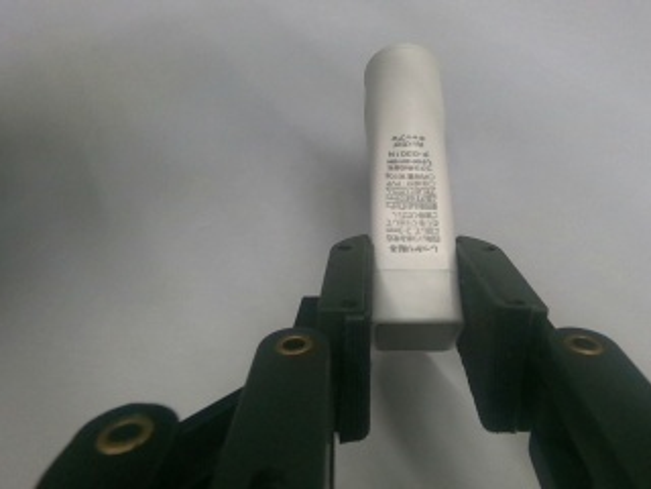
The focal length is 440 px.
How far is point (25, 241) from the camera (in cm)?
14.1
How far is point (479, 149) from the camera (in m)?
0.169
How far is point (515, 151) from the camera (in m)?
0.168
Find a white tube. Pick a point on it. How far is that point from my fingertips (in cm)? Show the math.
Where the fingertips would meet: pixel (401, 270), depth ≈ 11.2 cm
White tube: pixel (416, 292), depth ≈ 8.0 cm
Forward = object depth - fingertip depth = 8.0 - 11.2 = -3.2 cm
Right of the fingertips ≈ 0.0 cm
Down from the fingertips ≈ 0.2 cm
Distance = √(forward² + right² + down²) = √((-3.2)² + 0.0² + 0.2²) = 3.2 cm
